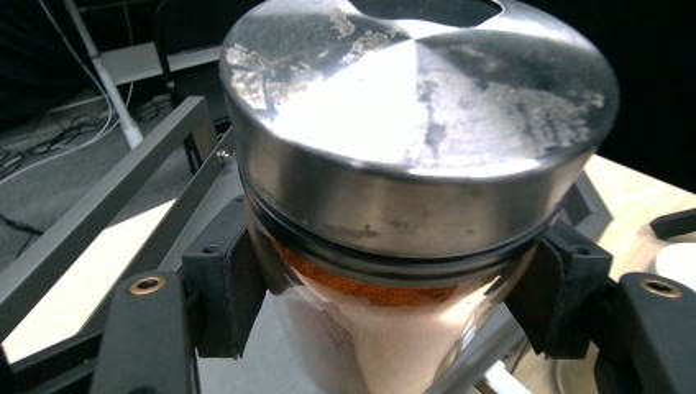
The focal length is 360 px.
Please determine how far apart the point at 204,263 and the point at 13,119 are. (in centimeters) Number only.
233.7
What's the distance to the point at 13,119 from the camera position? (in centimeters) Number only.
172.7
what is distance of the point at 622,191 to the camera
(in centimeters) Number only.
38.1
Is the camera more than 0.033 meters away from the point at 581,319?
Yes.
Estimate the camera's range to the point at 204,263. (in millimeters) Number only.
72
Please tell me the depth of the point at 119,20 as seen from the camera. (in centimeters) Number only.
166.5
